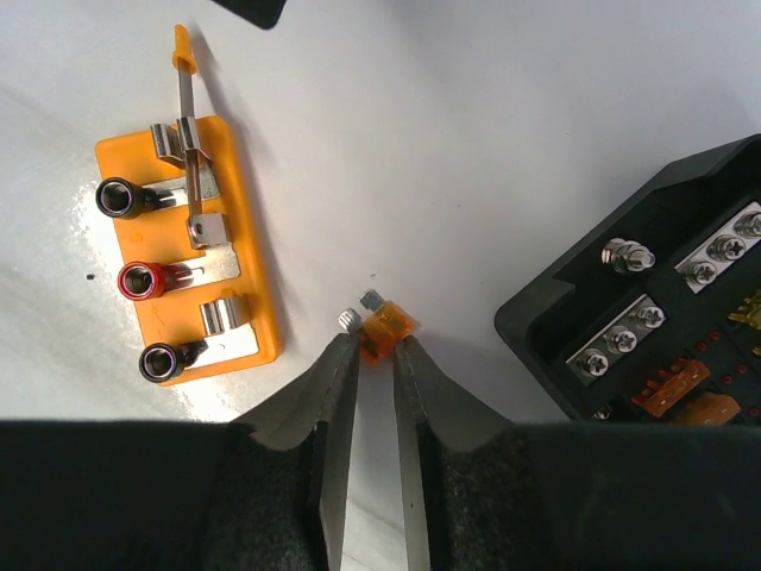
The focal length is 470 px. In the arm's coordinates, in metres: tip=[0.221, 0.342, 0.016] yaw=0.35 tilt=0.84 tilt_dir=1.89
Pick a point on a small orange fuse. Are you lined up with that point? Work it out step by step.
Small orange fuse: at (387, 326)
Where the gripper would land if lowered straight down: (366, 342)
Error right in the picture ≈ 0.007 m
Error up in the picture ≈ 0.005 m
Picture right, in the arm's axes = (cos(yaw), sin(yaw)) = (cos(0.35), sin(0.35)) = (0.939, 0.343)
Picture up, in the arm's axes = (-sin(yaw), cos(yaw)) = (-0.343, 0.939)
Move = error right × picture right + error up × picture up = 0.007 × (0.939, 0.343) + 0.005 × (-0.343, 0.939) = (0.005, 0.007) m
Target = tip + move = (0.221, 0.342) + (0.005, 0.007) = (0.226, 0.349) m
Length of the move = √(0.005² + 0.007²) = 0.009 m
Lined up (within 0.02 m)? 0.009 < 0.02, so yes
